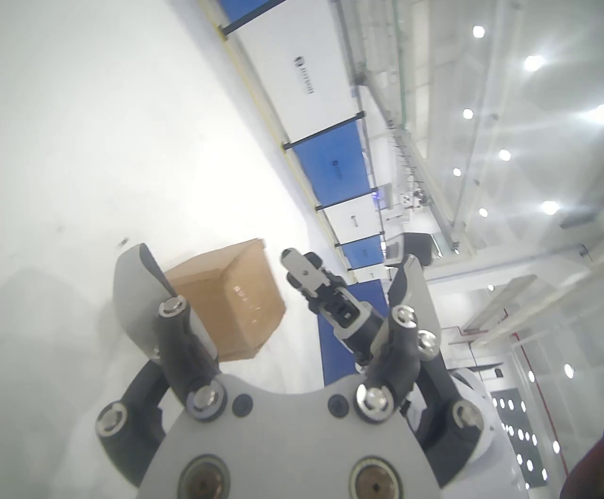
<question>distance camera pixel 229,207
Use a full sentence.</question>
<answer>Pixel 229,207 is at a depth of 346 mm.</answer>
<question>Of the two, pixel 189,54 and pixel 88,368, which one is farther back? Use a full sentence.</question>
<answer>Of the two, pixel 189,54 and pixel 88,368, the farther is pixel 189,54.</answer>
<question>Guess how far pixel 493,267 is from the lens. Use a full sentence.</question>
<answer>The camera sees pixel 493,267 at a depth of 5308 mm.</answer>
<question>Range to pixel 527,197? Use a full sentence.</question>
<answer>The picture puts pixel 527,197 at a depth of 4520 mm.</answer>
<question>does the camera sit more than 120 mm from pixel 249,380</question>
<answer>Yes</answer>
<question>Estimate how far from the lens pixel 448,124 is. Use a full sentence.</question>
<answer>From the lens, pixel 448,124 is about 4937 mm away.</answer>
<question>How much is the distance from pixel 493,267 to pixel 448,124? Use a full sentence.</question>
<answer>A straight line from pixel 493,267 to pixel 448,124 would be 3575 mm long.</answer>
